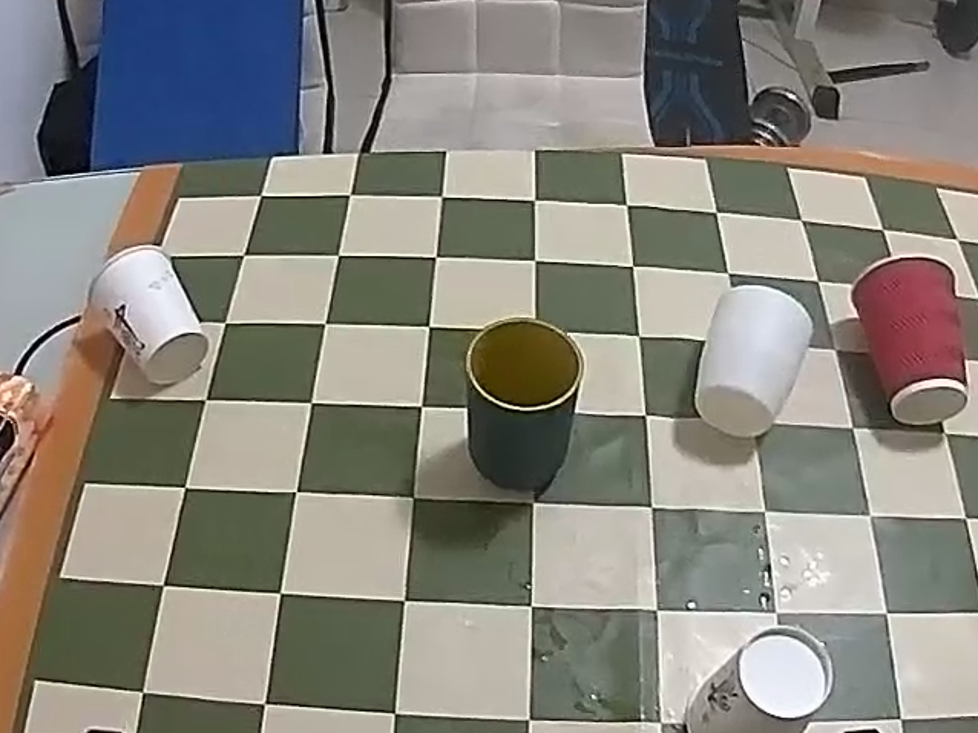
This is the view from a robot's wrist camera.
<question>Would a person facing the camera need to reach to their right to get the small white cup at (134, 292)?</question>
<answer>yes</answer>
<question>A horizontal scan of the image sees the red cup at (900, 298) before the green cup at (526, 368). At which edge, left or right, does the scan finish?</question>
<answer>left</answer>
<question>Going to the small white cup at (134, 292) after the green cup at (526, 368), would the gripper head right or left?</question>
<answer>left</answer>
